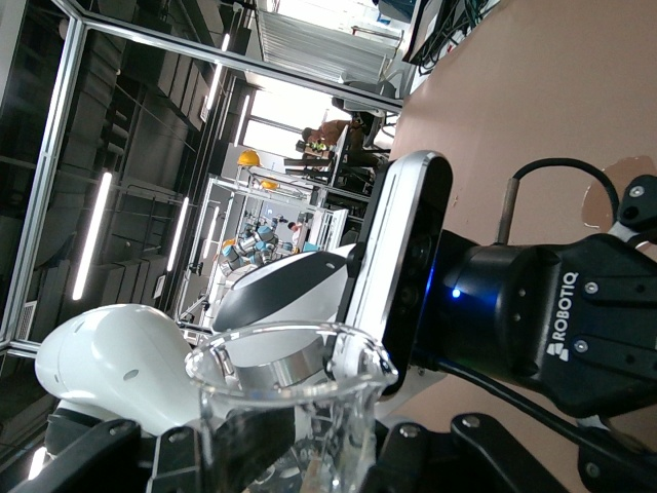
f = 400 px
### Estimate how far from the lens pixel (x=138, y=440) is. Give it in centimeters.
9.5 cm

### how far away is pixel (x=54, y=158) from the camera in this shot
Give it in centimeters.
133.9 cm

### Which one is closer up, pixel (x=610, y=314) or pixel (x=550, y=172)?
Pixel (x=610, y=314)

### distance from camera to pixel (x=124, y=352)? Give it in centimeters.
40.3 cm

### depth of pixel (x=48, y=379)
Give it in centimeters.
42.6 cm

